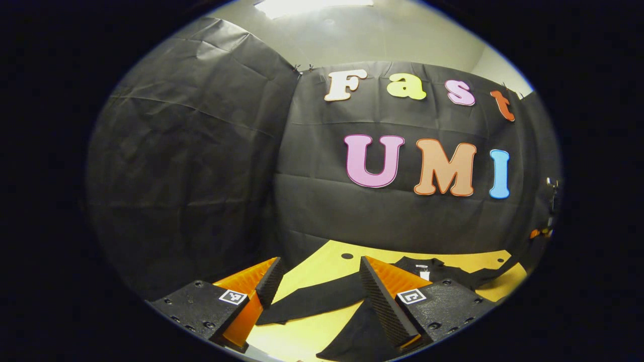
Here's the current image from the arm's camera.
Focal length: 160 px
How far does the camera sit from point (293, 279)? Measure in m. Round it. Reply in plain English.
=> The z-distance from the camera to point (293, 279) is 0.40 meters.
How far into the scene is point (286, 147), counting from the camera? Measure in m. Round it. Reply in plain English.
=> Point (286, 147) appears at a camera distance of 0.98 meters.
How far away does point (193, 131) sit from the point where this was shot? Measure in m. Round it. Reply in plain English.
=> The depth at point (193, 131) is 0.42 meters.
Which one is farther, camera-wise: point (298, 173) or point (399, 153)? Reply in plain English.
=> Between point (298, 173) and point (399, 153), the one lying at greater depth is point (298, 173).
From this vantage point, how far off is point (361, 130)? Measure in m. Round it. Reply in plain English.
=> In camera coordinates, point (361, 130) has a depth of 0.81 meters.
